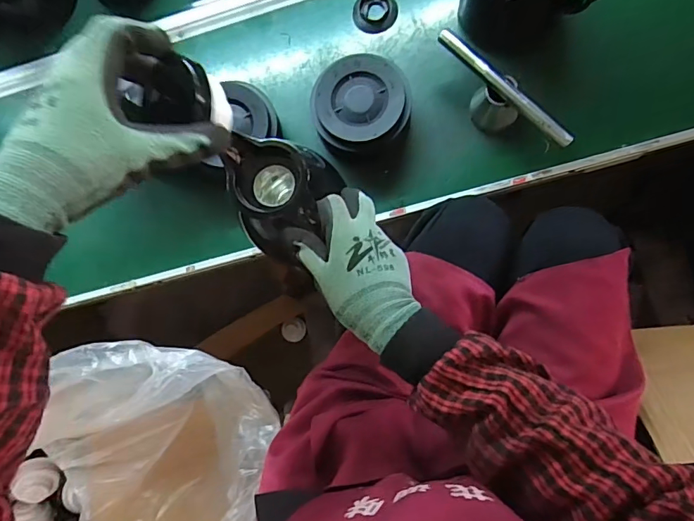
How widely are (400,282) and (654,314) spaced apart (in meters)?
1.58

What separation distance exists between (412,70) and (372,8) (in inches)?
3.80

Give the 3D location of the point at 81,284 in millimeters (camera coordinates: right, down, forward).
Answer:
(-378, 34, 670)

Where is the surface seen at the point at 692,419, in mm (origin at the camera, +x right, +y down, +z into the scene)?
(514, 236, 697)

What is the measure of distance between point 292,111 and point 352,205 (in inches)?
10.70

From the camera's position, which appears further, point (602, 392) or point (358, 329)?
point (602, 392)

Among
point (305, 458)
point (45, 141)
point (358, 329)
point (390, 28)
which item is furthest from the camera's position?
point (390, 28)

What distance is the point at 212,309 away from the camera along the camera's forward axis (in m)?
1.56

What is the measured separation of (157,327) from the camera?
61.78 inches

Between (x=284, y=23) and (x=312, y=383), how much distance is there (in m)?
0.48

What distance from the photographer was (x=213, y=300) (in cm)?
155.6

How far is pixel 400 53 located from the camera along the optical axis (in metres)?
0.62

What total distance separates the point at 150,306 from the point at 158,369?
3.366 ft

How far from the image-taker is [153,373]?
1.996 feet

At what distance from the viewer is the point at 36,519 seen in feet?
2.48

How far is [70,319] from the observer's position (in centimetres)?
148.9

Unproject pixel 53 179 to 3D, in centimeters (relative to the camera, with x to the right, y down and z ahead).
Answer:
(-16.5, -4.5, 26.3)

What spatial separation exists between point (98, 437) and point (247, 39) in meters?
0.57

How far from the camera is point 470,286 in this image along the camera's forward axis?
542mm

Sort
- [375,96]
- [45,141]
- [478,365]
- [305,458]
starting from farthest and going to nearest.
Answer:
1. [375,96]
2. [305,458]
3. [478,365]
4. [45,141]

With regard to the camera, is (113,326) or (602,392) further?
(113,326)

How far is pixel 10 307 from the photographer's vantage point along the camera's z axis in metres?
0.25

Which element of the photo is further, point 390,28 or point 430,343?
point 390,28
